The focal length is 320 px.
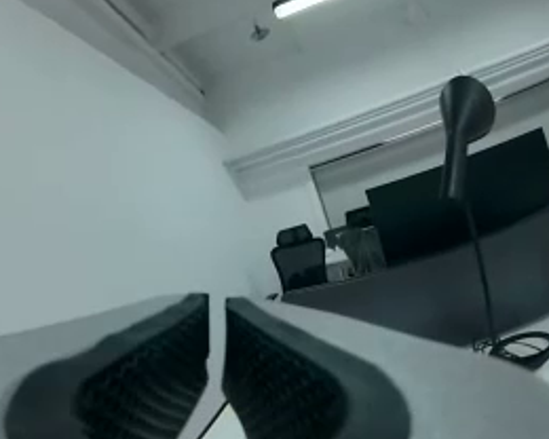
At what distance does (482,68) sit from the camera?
9.806 feet

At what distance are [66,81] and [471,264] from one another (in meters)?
1.84

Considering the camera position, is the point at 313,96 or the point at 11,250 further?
the point at 313,96

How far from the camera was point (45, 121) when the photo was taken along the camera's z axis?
1153 millimetres

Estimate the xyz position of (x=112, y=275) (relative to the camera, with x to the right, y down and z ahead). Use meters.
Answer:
(-0.755, 0.295, 1.426)

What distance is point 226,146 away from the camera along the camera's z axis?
3866mm

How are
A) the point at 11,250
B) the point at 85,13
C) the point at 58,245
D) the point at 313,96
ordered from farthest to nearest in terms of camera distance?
the point at 313,96, the point at 85,13, the point at 58,245, the point at 11,250

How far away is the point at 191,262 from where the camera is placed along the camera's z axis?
87.76 inches

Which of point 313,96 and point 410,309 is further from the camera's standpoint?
point 313,96

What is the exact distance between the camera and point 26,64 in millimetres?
1055

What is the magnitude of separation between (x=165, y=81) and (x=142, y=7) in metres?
0.82

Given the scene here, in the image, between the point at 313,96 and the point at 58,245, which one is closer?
the point at 58,245

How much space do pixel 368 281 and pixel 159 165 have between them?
5.710ft

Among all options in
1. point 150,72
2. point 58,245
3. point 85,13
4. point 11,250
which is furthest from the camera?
point 150,72

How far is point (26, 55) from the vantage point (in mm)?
1059

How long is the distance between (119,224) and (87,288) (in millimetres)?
414

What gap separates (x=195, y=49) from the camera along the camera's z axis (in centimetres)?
323.1

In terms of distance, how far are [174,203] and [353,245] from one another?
56.85 inches

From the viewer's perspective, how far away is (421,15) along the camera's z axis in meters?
3.37

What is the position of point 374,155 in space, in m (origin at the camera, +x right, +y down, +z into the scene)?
(1.257, -0.760, 3.925)

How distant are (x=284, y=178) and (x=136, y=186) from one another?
2361 millimetres

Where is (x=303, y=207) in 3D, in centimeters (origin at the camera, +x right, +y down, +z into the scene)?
(34.5, -13.5, 391.8)

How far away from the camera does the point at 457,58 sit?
3.37 meters
